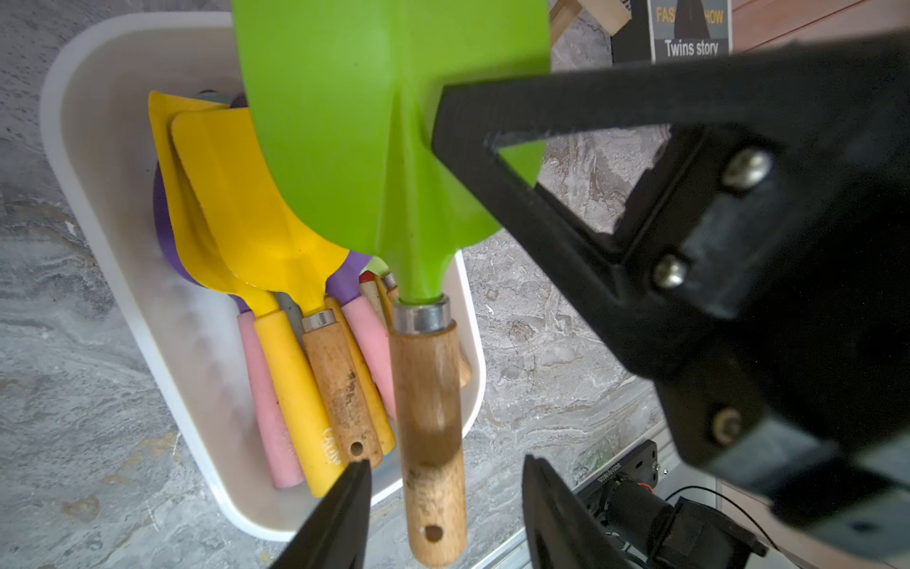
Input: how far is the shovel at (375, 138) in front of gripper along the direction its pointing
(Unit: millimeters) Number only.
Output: 21
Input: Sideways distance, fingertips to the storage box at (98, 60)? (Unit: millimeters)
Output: 132 left
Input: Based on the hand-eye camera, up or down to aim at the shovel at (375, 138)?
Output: up
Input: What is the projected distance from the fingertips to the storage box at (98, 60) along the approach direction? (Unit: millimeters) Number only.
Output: 82
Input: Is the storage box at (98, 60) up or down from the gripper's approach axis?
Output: up
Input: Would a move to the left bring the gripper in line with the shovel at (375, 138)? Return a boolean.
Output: True
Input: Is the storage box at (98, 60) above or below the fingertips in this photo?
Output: Above
